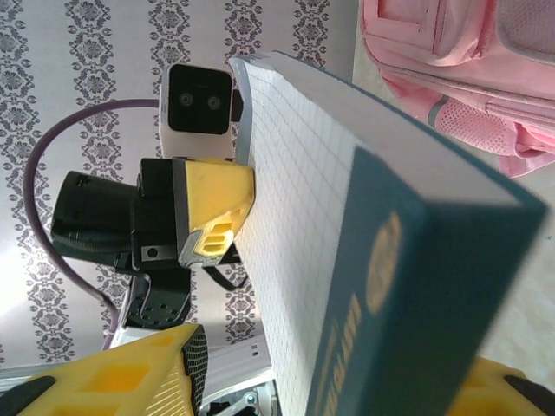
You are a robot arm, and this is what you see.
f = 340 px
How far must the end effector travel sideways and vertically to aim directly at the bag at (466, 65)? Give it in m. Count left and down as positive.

[-0.134, -0.062]

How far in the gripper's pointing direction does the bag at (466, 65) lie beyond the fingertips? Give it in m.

0.191

